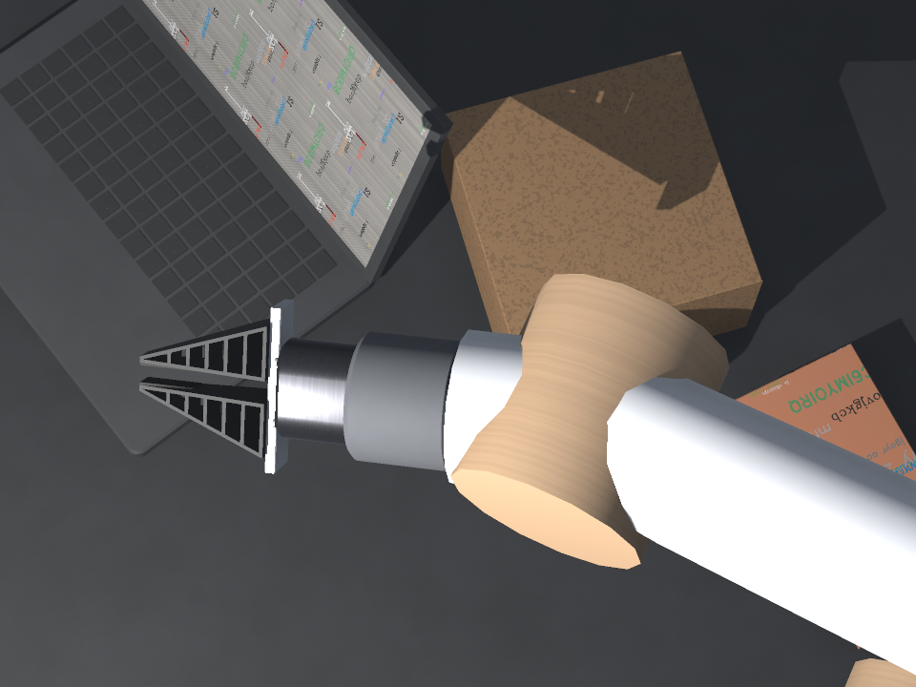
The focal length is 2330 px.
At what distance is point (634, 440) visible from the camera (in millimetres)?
1164

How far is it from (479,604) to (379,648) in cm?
7.5

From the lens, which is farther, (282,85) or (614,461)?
(282,85)

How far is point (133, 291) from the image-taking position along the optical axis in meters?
1.663

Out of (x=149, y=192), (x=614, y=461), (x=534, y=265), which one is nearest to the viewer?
(x=614, y=461)

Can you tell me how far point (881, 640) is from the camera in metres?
1.082

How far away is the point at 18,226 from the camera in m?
1.679

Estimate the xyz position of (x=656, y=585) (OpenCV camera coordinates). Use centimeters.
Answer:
(13.7, 16.7, 160.8)

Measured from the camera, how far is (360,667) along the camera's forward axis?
1.590 metres

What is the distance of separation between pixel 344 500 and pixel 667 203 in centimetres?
30.5

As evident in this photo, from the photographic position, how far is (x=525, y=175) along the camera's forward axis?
63.00 inches

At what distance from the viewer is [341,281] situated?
1666 mm

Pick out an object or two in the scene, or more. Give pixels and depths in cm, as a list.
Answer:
- box (600, 196): 159.5 cm

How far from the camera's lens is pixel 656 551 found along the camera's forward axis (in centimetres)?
161.5

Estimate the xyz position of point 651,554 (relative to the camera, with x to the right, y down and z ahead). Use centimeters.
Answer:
(13.4, 14.7, 161.5)

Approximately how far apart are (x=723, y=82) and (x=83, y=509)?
563mm

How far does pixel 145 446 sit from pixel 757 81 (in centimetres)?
52.5
